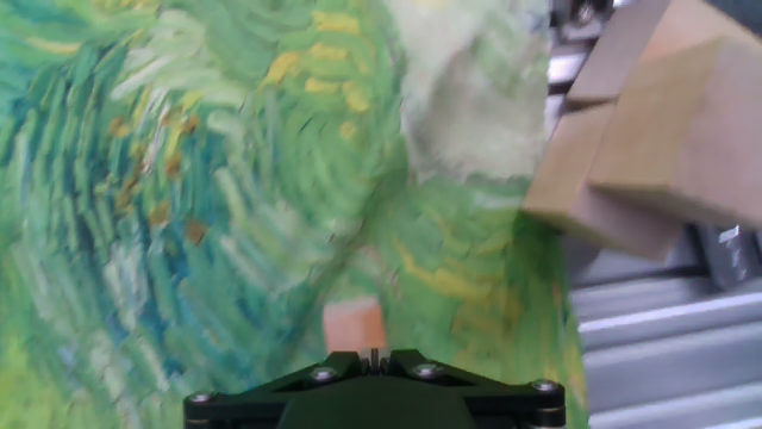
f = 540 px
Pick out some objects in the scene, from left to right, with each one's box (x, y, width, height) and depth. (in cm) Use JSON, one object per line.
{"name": "wooden block", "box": [323, 297, 63, 55], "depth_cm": 28.9}
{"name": "wooden block", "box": [523, 104, 160, 157], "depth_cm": 28.4}
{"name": "wooden block", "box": [569, 0, 193, 104], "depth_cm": 27.2}
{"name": "wooden block", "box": [588, 38, 174, 191], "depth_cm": 21.0}

